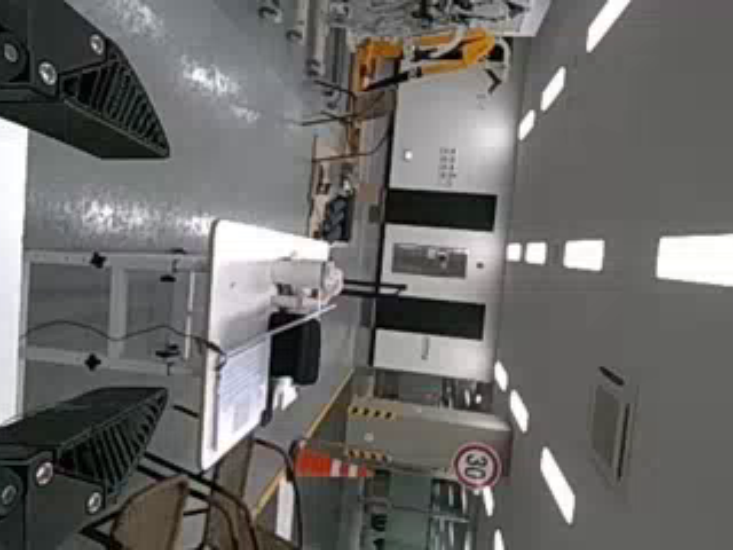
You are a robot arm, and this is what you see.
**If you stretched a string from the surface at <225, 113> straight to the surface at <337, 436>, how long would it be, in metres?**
6.17 metres

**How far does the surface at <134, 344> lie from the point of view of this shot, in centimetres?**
200 centimetres

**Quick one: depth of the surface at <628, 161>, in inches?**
170 inches

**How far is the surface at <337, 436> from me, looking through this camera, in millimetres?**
7814 millimetres

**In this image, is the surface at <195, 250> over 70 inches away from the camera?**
Yep

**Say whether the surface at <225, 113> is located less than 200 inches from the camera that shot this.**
Yep

